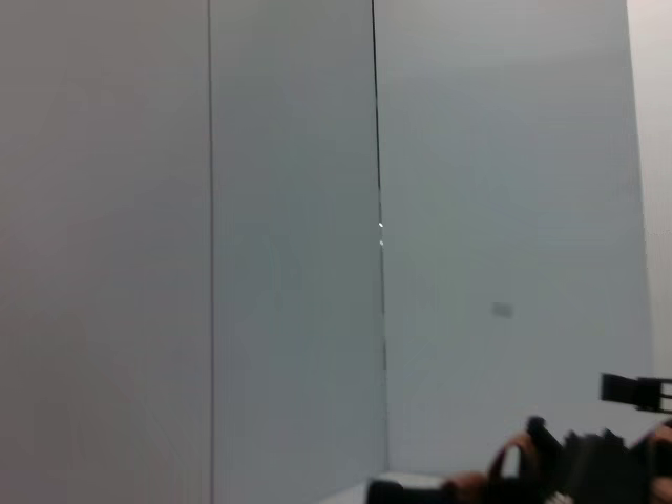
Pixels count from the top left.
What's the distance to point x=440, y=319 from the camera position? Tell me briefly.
Relative to the camera, point x=440, y=319 sits at a depth of 1.028 metres.
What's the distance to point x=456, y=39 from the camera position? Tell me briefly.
Relative to the camera, point x=456, y=39 sits at a depth of 1.067 metres.
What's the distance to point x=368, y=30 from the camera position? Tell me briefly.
Relative to the camera, point x=368, y=30 sits at a depth of 1.120 metres.
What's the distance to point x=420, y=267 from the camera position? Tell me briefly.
Relative to the camera, point x=420, y=267 sits at a depth of 1.050 metres.
